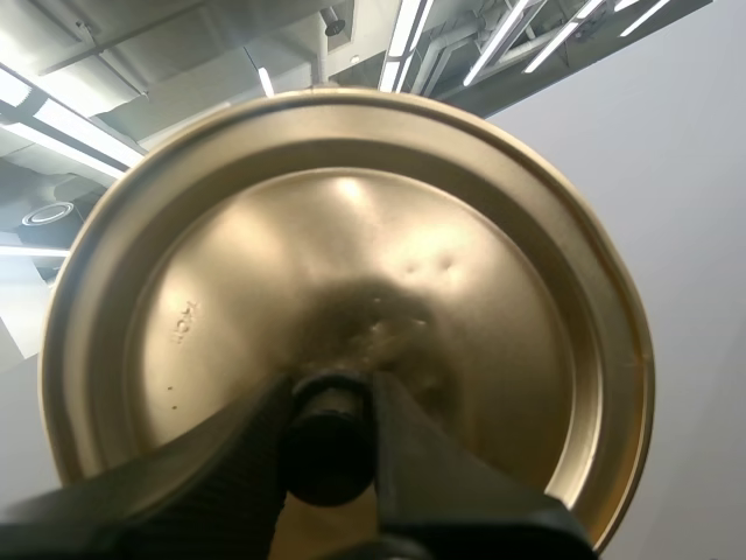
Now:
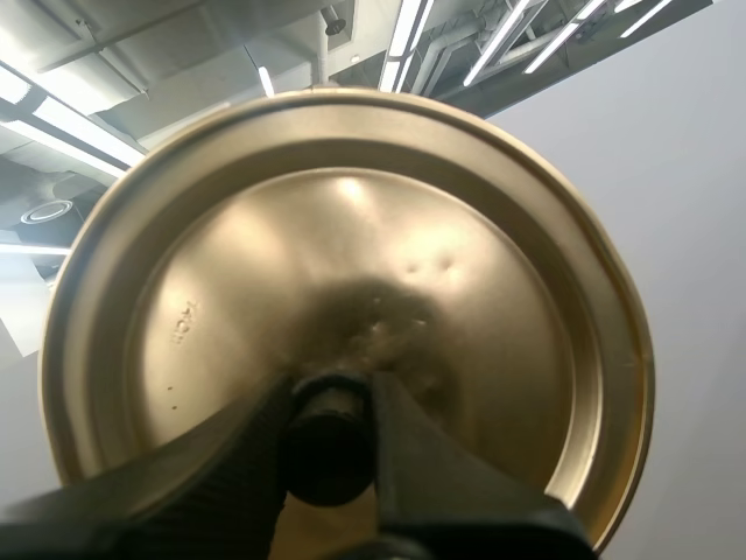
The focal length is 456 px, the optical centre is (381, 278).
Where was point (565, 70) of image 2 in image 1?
[565, 69]
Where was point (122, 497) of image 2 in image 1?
on the gripper
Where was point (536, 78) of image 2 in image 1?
[536, 77]
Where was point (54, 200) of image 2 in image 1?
[55, 202]
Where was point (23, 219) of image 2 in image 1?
[25, 222]
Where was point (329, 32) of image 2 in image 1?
[328, 32]
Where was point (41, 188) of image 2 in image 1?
[42, 190]
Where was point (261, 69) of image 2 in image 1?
[261, 70]
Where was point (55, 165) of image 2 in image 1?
[56, 167]
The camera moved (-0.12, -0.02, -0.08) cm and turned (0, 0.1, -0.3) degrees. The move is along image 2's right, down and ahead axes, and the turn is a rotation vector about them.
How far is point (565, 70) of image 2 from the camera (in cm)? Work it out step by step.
In image 1: (565, 69)
Lens distortion: small
With the camera's turn undone = (565, 69) rotated by (0, -0.1, 0.3) degrees = (565, 70)
Shift in x = 565 − 565 = 0 px, too small to triangulate
Depth by eye ≈ 468.2 cm
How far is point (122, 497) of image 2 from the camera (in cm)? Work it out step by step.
In image 1: it moves with the camera, so can't triangulate
Depth by eye ≈ 6.2 cm
